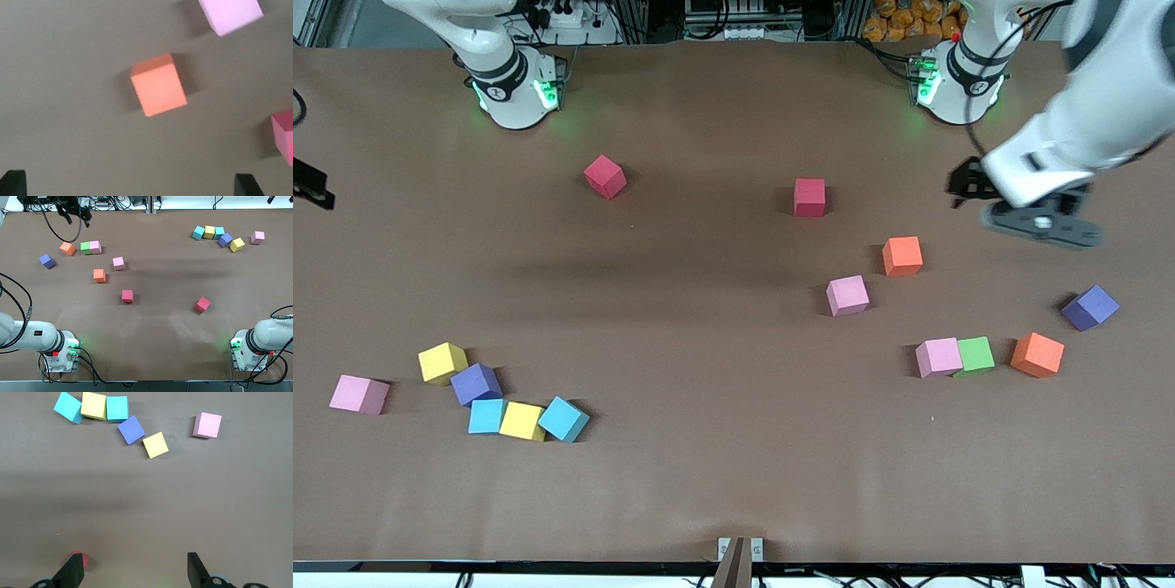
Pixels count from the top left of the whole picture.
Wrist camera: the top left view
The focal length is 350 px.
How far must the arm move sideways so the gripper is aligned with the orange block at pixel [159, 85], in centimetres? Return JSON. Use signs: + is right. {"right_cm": 1.9}
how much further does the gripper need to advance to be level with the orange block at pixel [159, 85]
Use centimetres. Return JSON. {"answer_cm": 31.9}
